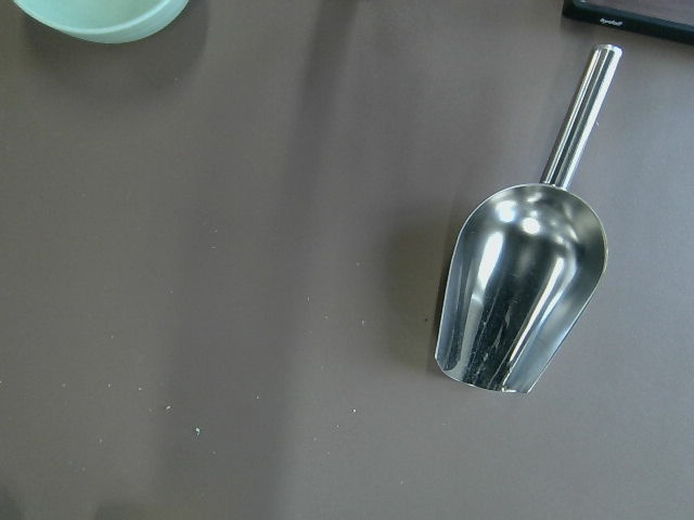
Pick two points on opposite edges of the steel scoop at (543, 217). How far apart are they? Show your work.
Physical span ≈ 8.1 cm
Opposite edges: (500, 190), (607, 259)
Apparent span = sqrt((607 - 500)^2 + (259 - 190)^2) = 127 px
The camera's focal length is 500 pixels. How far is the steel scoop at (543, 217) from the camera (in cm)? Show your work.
Distance from the camera = focal length * physical span / apparent span = 500 * 8.1 / 127 = 31.9 cm
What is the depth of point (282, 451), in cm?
36.0
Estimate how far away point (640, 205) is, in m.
0.364
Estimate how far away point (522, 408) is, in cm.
36.1
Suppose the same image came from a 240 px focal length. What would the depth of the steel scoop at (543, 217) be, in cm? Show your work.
Distance from the camera = focal length * physical span / apparent span = 240 * 8.1 / 127 = 15.3 cm
